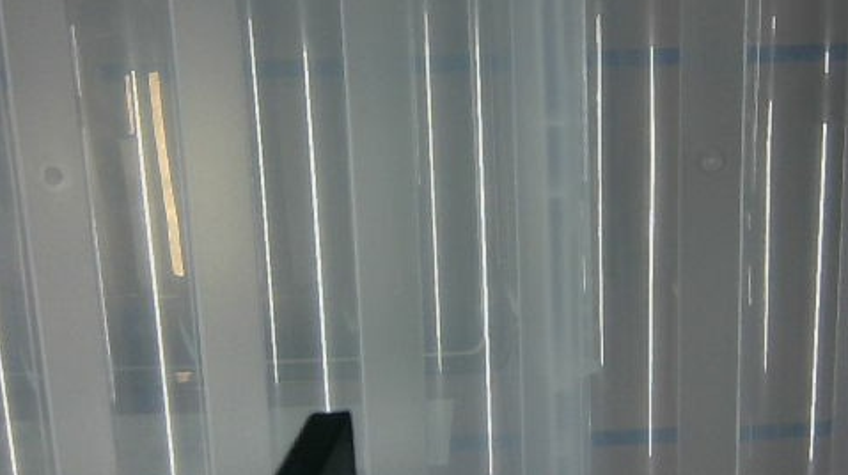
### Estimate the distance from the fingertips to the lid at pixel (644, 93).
34.1 centimeters in a straight line.

